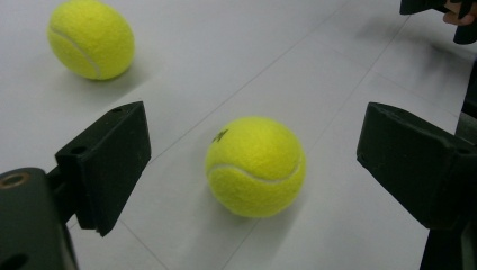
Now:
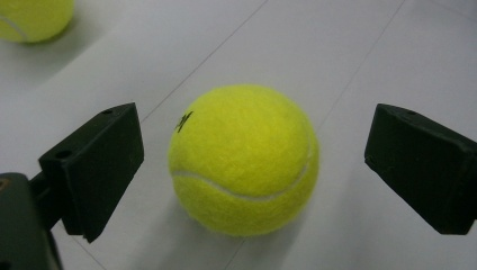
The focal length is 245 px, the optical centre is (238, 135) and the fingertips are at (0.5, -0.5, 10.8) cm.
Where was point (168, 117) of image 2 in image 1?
[195, 140]
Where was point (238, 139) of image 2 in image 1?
[258, 144]
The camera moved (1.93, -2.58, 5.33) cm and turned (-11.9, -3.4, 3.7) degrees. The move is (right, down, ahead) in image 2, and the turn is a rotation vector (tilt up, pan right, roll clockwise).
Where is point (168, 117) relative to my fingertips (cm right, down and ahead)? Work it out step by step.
Match in image 1: (195, 140)
Lens distortion: small
Corrected for the turn = (195, 140) rotated by (11.9, 3.4, -3.7) degrees = (208, 91)
Shift in x = 208 - 168 = 40 px
Pixels from centre = 208 - 238 = -30 px
Depth = (focal length * move right - pixels from centre * move ahead) / shift = (245 * 1.93 - (-30) * 5.33) / 40 = (472.85 - (-159.9)) / 40 = 632.75 / 40 = 15.8 cm
Right of the camera = (x - centre x) * depth / focal length = (168 - 238) * 15.8 / 245 = -4.5 cm
Down from the camera = (y - centre y) * depth / focal length = (117 - 135) * 15.8 / 245 = -1.2 cm
From the fingertips = (right, down, depth) - fingertips = (-4.5, -1.2, 15.8) - (0.5, -0.5, 10.8) = (-5.0, -0.7, 5.0) cm
Between the fingers? no
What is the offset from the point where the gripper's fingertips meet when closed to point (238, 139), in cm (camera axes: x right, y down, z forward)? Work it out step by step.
Match in image 1: (258, 144)
Lens distortion: small
Corrected for the turn = (258, 144) rotated by (11.9, 3.4, -3.7) degrees = (272, 91)
Shift in y = 91 - 139 = -48 px
Pixels from centre = 91 - 135 = -44 px
Depth = (focal length * move down - pixels from centre * move ahead) / shift = (245 * (-2.58) - (-44) * 5.33) / (-48) = (-632.1 - (-234.52)) / (-48) = -397.58 / (-48) = 8.3 cm
Right of the camera = (x - centre x) * depth / focal length = (238 - 238) * 8.3 / 245 = 0.0 cm
Down from the camera = (y - centre y) * depth / focal length = (139 - 135) * 8.3 / 245 = 0.1 cm
From the fingertips = (right, down, depth) - fingertips = (0.0, 0.1, 8.3) - (0.5, -0.5, 10.8) = (-0.5, 0.6, -2.5) cm
Between the fingers? maybe
